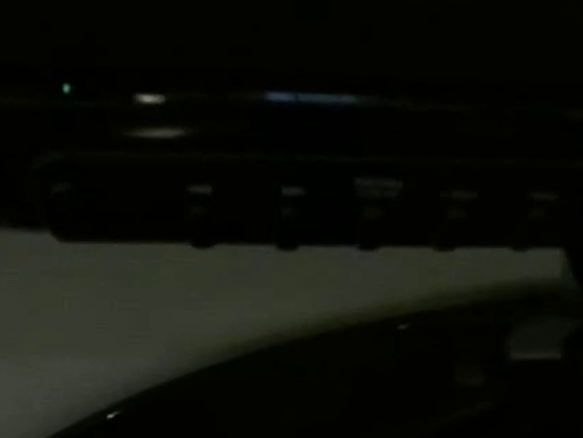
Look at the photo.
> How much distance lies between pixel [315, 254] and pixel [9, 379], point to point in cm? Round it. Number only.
9
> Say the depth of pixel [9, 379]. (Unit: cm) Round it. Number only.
28
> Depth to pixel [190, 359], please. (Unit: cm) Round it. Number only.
28
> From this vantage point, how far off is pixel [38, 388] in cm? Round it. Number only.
28
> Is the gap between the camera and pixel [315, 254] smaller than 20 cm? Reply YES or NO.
NO
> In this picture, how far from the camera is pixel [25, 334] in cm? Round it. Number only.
27
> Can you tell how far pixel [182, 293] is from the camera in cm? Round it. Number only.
27
